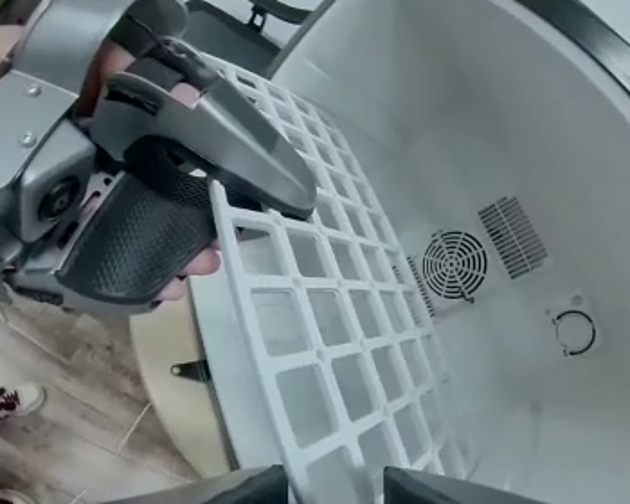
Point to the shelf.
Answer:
(330, 341)

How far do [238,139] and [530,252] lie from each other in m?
0.291

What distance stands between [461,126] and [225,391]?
1.451 feet

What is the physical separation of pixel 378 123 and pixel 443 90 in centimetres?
8.4

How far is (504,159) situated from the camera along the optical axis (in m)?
0.275

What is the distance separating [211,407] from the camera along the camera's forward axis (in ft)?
1.043

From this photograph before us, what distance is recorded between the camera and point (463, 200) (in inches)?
12.11

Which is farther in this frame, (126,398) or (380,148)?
(126,398)

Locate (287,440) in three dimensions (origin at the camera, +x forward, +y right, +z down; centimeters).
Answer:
(8.7, -1.2, 7.1)

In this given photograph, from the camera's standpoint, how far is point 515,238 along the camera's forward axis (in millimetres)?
258

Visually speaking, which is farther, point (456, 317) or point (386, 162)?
point (386, 162)

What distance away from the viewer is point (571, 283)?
0.207 m

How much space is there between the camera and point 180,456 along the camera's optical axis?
2.486 ft

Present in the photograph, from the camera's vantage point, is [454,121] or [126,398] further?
[126,398]

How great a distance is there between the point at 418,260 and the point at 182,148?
11.75 inches

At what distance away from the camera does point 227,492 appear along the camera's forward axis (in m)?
0.063

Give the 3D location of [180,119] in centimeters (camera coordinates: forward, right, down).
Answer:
(10.0, -5.0, -5.2)

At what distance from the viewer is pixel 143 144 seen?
0.107 metres
